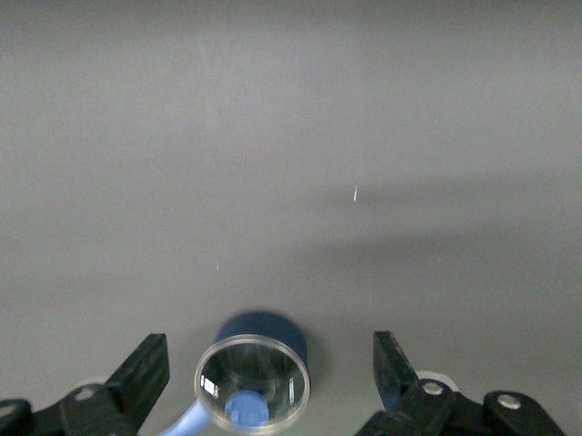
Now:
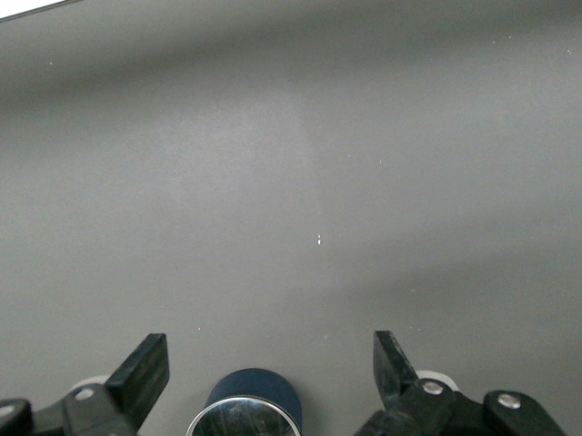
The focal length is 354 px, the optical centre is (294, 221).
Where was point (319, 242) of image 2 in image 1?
[355, 197]
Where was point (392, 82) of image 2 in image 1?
[468, 32]
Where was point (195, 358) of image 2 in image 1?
[209, 292]
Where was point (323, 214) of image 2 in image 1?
[364, 168]
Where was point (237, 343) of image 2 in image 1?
[254, 284]
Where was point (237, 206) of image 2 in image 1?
[275, 145]
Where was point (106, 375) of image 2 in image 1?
[118, 297]
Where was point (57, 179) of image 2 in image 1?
[79, 85]
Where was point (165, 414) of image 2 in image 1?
[173, 340]
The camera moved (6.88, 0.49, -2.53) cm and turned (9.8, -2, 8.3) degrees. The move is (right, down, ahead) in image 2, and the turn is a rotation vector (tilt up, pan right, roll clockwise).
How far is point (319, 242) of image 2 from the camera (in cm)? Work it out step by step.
In image 1: (355, 197)
Lens distortion: small
Without the rotation = (355, 197) rotated by (-9.8, 2, -8.3) degrees = (368, 248)
Shift in x = 368 - 319 = 49 px
Pixels from centre = 368 - 294 = 74 px
Depth = (focal length * move right - pixels from centre * move ahead) / shift = (354 * 6.88 - 74 * (-2.53)) / 49 = (2435.52 - (-187.22)) / 49 = 2622.74 / 49 = 53.5 cm
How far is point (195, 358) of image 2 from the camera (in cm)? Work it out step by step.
In image 1: (209, 292)
Lens distortion: small
Without the rotation = (209, 292) rotated by (-9.8, 2, -8.3) degrees = (234, 368)
Shift in x = 234 - 195 = 39 px
Pixels from centre = 234 - 294 = -60 px
Depth = (focal length * move right - pixels from centre * move ahead) / shift = (354 * 6.88 - (-60) * (-2.53)) / 39 = (2435.52 - 151.8) / 39 = 2283.72 / 39 = 58.6 cm
